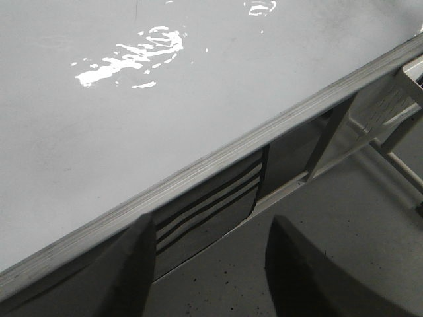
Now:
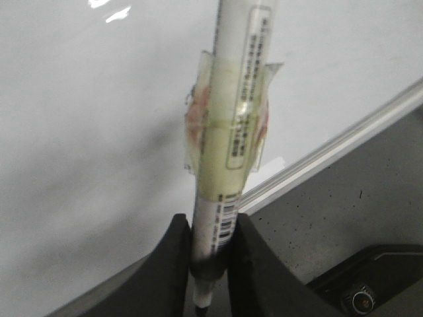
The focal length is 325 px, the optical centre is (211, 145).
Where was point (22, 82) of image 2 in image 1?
[27, 22]
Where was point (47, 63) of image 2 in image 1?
[49, 11]
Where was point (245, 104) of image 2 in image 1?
out of view
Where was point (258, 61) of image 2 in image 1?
out of view
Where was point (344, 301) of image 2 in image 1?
out of view
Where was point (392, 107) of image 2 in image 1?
[315, 100]
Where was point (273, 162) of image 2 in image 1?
[222, 134]
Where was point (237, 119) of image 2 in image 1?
out of view
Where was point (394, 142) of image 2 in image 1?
[351, 204]
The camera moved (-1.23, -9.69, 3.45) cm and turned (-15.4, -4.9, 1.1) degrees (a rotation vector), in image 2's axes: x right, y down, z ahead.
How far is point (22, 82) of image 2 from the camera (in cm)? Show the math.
Same point in image 1: (27, 22)
Lens distortion: small
Corrected for the turn = (27, 22) rotated by (15.4, 4.9, -1.1) degrees = (35, -79)
Disparity in y = -79 − 82 = -161 px
Pixels from centre = -79 − 145 = -224 px
Depth = (focal length × move down − pixels from centre × move ahead) / disparity = (325 × (-9.69) − (-224) × 3.45) / (-161) = (-3149.25 − (-772.8)) / (-161) = -2376.45 / (-161) = 14.8 cm
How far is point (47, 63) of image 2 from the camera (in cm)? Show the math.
Same point in image 1: (49, 11)
Lens distortion: small
Corrected for the turn = (49, 11) rotated by (15.4, 4.9, -1.1) degrees = (56, -95)
Disparity in y = -95 − 63 = -158 px
Pixels from centre = -95 − 145 = -240 px
Depth = (focal length × move down − pixels from centre × move ahead) / disparity = (325 × (-9.69) − (-240) × 3.45) / (-158) = (-3149.25 − (-828)) / (-158) = -2321.25 / (-158) = 14.7 cm
